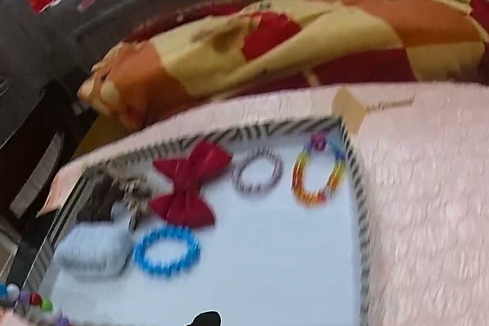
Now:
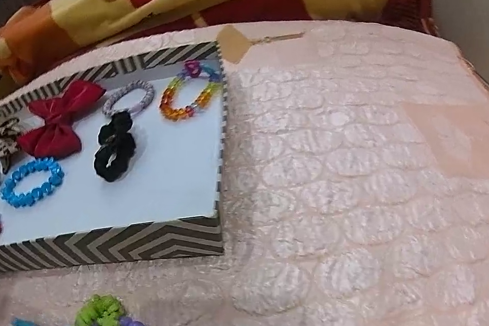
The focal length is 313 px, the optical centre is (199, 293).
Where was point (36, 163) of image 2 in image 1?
[169, 230]
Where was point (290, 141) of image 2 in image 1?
[414, 238]
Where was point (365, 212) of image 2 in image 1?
[471, 317]
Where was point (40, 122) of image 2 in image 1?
[168, 185]
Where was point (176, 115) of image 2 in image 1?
[309, 199]
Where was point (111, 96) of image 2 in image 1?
[238, 163]
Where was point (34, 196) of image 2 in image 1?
[171, 268]
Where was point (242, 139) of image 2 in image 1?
[373, 236]
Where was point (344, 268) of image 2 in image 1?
out of view
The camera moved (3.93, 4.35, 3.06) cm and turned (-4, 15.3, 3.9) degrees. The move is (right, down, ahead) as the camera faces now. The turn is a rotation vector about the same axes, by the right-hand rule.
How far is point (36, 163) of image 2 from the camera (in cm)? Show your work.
In image 1: (169, 230)
Lens distortion: too large to triangulate
Depth: about 23.8 cm
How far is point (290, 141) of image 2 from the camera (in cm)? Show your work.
In image 1: (414, 238)
Lens distortion: too large to triangulate
Depth: about 20.1 cm
